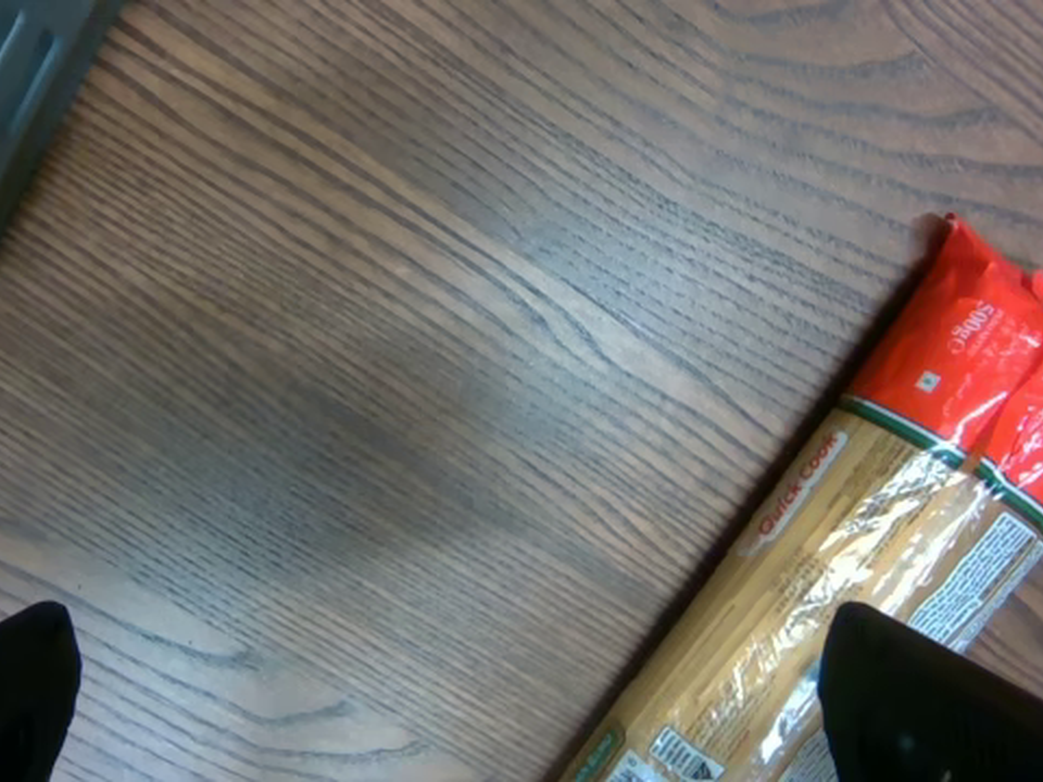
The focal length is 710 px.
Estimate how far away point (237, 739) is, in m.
0.247
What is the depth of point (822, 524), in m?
0.223
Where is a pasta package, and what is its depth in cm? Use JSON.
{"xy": [946, 470], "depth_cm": 21.8}
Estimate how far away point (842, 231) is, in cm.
23.3
